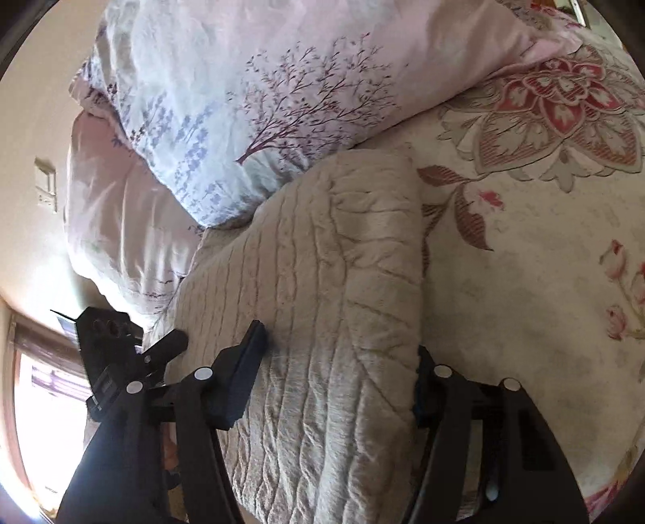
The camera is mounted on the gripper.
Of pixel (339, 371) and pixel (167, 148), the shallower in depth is pixel (339, 371).
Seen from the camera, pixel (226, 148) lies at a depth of 7.2 inches.
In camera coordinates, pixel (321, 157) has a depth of 7.4 inches.
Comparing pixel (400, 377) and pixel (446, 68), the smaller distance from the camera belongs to pixel (400, 377).
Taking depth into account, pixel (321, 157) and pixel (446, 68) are 4.7 inches apart.
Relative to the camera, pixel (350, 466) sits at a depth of 2.5 inches.
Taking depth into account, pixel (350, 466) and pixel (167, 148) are 11.4 inches apart.
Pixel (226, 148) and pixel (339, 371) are 7.4 inches apart.
